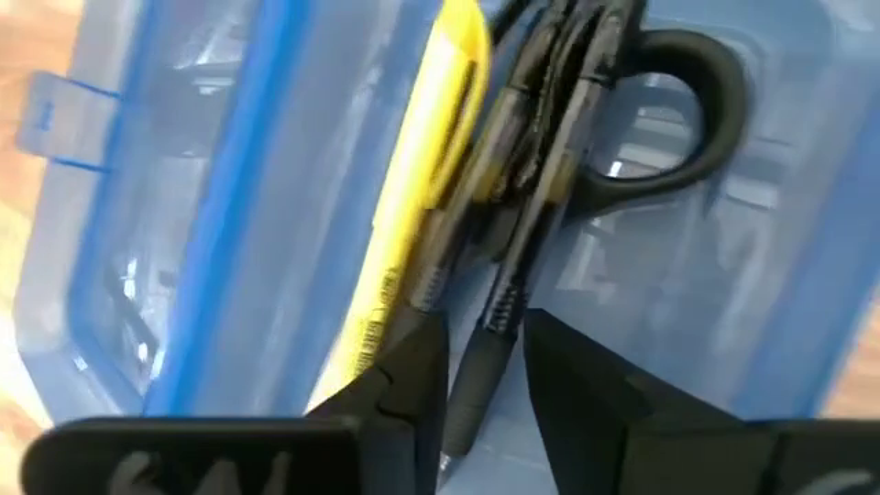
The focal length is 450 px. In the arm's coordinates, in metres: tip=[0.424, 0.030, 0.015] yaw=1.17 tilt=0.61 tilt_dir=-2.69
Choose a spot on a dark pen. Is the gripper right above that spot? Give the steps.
Dark pen: pixel (516, 261)
Spot straight below the gripper: (486, 324)
Error right in the image ≈ 0.009 m
Error up in the image ≈ 0.016 m
Image right, in the arm's axes = (cos(yaw), sin(yaw)) = (cos(1.17), sin(1.17)) = (0.390, 0.921)
Image up, in the arm's axes = (-sin(yaw), cos(yaw)) = (-0.921, 0.390)
Move = error right * image right + error up * image up = 0.009 * (0.390, 0.921) + 0.016 * (-0.921, 0.390) = (-0.011, 0.015) m
New position = tip + move = (0.424, 0.030) + (-0.011, 0.015) = (0.413, 0.045) m
Distance to move = sqrt((-0.011)^2 + 0.015^2) = 0.019 m
Lined up (within 0.02 m)? 0.019 < 0.02, so yes
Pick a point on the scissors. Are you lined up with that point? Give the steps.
Scissors: pixel (674, 116)
Spot straight below the gripper: (486, 324)
Error right in the image ≈ 0.043 m
Error up in the image ≈ 0.051 m
Image right, in the arm's axes = (cos(yaw), sin(yaw)) = (cos(1.17), sin(1.17)) = (0.390, 0.921)
Image up, in the arm's axes = (-sin(yaw), cos(yaw)) = (-0.921, 0.390)
Move = error right * image right + error up * image up = 0.043 * (0.390, 0.921) + 0.051 * (-0.921, 0.390) = (-0.030, 0.059) m
New position = tip + move = (0.424, 0.030) + (-0.030, 0.059) = (0.394, 0.089) m
Distance to move = sqrt((-0.030)^2 + 0.059^2) = 0.066 m
Lined up (within 0.02 m)? 0.066 >= 0.02, so no
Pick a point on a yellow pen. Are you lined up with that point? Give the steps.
Yellow pen: pixel (420, 206)
Spot straight below the gripper: (486, 324)
Error right in the image ≈ -0.016 m
Error up in the image ≈ 0.029 m
Image right, in the arm's axes = (cos(yaw), sin(yaw)) = (cos(1.17), sin(1.17)) = (0.390, 0.921)
Image up, in the arm's axes = (-sin(yaw), cos(yaw)) = (-0.921, 0.390)
Move = error right * image right + error up * image up = -0.016 * (0.390, 0.921) + 0.029 * (-0.921, 0.390) = (-0.033, -0.003) m
New position = tip + move = (0.424, 0.030) + (-0.033, -0.003) = (0.391, 0.027) m
Distance to move = sqrt((-0.033)^2 + (-0.003)^2) = 0.033 m
Lined up (within 0.02 m)? 0.033 >= 0.02, so no
